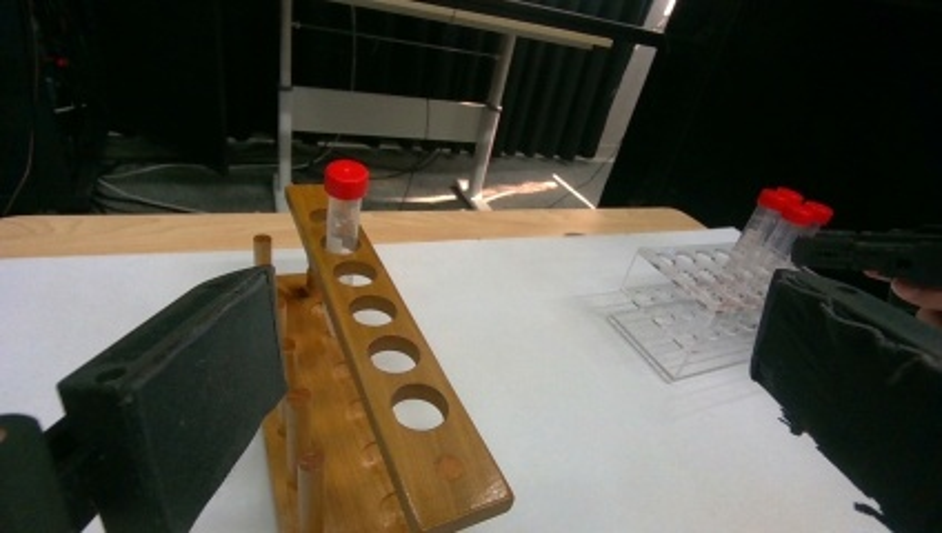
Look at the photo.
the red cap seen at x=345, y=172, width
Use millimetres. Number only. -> 20
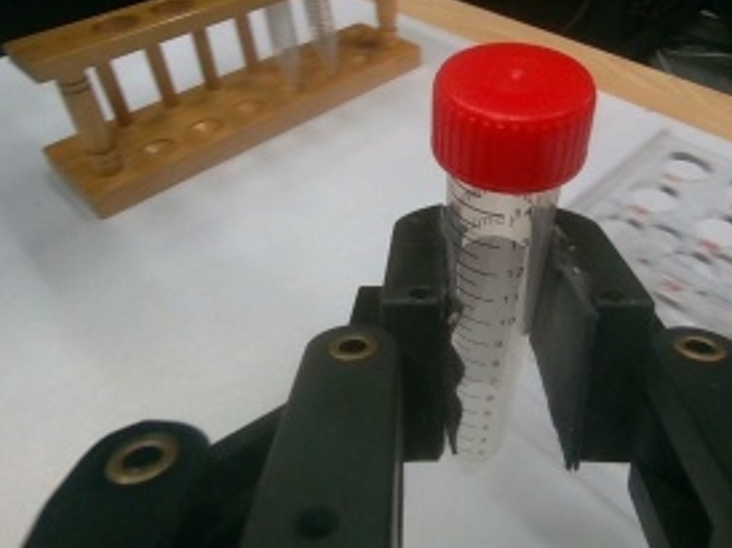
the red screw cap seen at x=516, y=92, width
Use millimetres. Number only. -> 16
